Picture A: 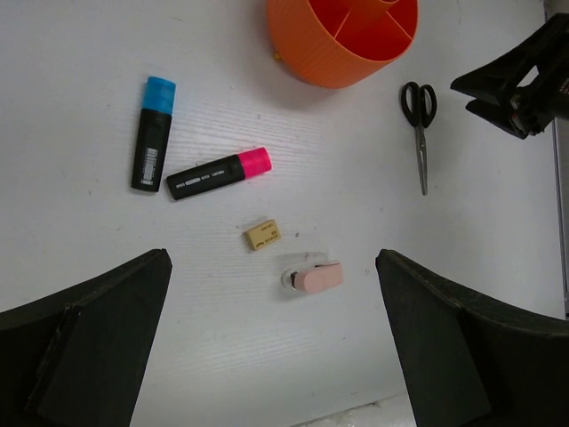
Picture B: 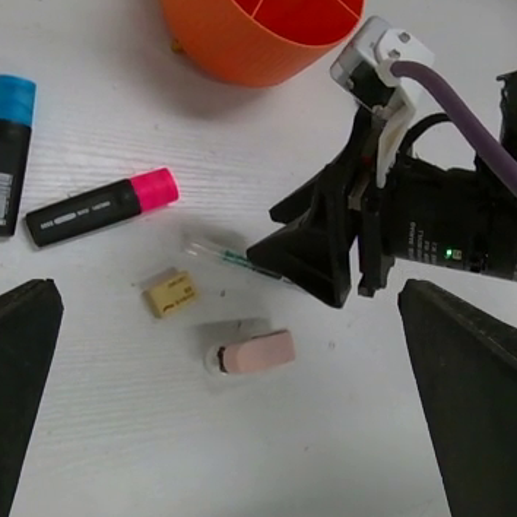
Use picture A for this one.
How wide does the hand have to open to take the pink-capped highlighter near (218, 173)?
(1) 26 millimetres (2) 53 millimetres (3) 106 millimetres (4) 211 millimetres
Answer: 1
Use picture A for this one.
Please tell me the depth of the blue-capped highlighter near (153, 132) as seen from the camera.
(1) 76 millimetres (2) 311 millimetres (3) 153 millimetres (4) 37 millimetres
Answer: 2
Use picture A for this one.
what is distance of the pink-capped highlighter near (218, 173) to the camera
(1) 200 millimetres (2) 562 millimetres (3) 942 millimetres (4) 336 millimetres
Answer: 4
